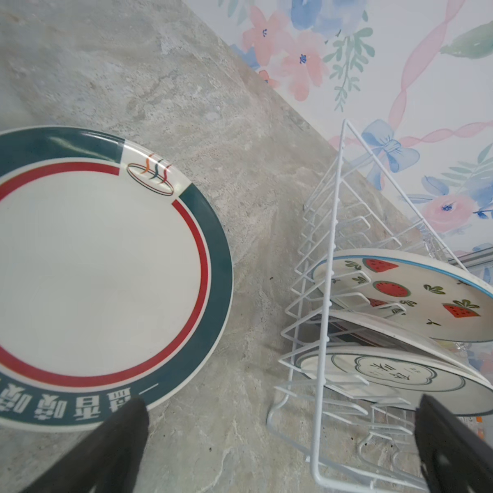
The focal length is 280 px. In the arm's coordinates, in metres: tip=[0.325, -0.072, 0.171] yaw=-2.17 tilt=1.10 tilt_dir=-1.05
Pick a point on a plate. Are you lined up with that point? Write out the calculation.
Plate: at (82, 273)
Where the gripper would land, going straight down: (135, 409)
Error right in the picture ≈ -0.057 m
Error up in the picture ≈ 0.080 m
Picture right, in the arm's axes = (cos(yaw), sin(yaw)) = (cos(-2.17), sin(-2.17)) = (-0.564, -0.826)
Picture up, in the arm's axes = (-sin(yaw), cos(yaw)) = (0.826, -0.564)
Move = error right × picture right + error up × picture up = -0.057 × (-0.564, -0.826) + 0.080 × (0.826, -0.564) = (0.098, 0.002) m
New position = tip + move = (0.325, -0.072) + (0.098, 0.002) = (0.423, -0.070) m
Distance to move = √(0.098² + 0.002²) = 0.098 m
Lined up (within 0.02 m)? 0.098 ≥ 0.02, so no
